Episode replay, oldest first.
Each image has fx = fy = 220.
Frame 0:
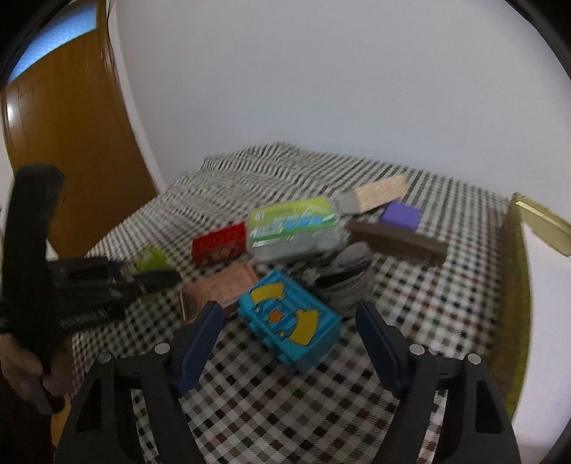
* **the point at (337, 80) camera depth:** 30.3 cm
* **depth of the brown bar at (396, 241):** 16.0 cm
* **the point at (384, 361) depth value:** 7.0 cm
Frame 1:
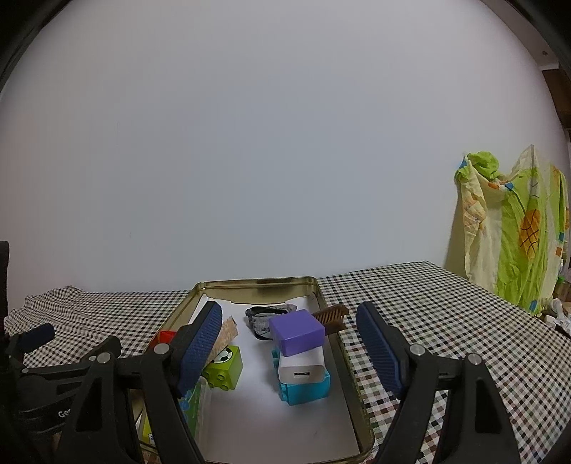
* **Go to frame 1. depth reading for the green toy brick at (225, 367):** 17.6 cm
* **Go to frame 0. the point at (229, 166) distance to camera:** 42.8 cm
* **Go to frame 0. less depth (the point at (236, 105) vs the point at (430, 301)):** the point at (430, 301)
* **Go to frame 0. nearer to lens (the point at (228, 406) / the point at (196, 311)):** the point at (228, 406)
